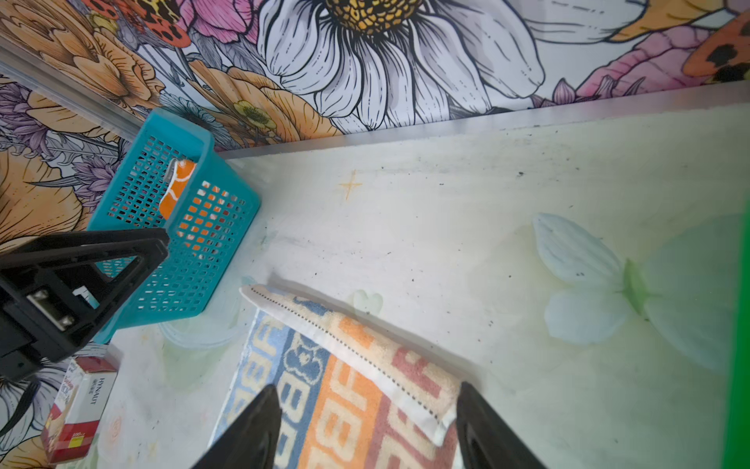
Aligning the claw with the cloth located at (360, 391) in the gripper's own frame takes 0.4 cm left and 11.9 cm down.
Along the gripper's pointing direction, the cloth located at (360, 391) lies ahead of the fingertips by 9.0 cm.
